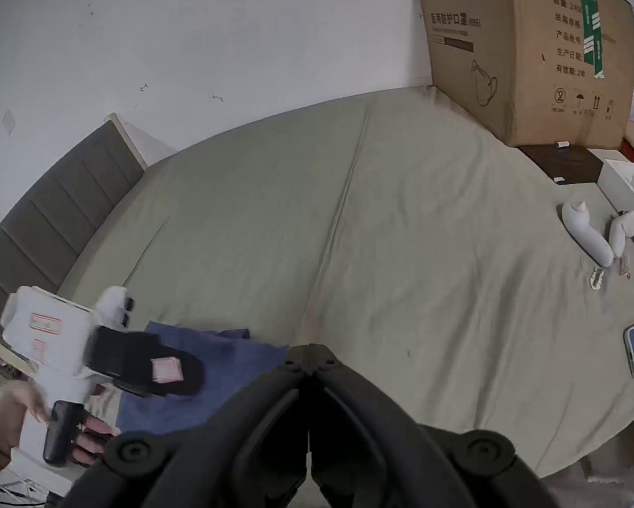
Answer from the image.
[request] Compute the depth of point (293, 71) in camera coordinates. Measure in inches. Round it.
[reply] It's roughly 34 inches from the lens.
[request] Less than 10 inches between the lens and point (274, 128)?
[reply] no
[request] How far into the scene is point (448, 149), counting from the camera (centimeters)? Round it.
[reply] Roughly 49 centimeters.
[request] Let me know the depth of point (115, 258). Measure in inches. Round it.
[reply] Roughly 24 inches from the viewpoint.
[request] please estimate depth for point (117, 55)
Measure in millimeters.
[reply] Approximately 685 millimeters.
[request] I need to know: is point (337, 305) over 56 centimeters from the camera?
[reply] no
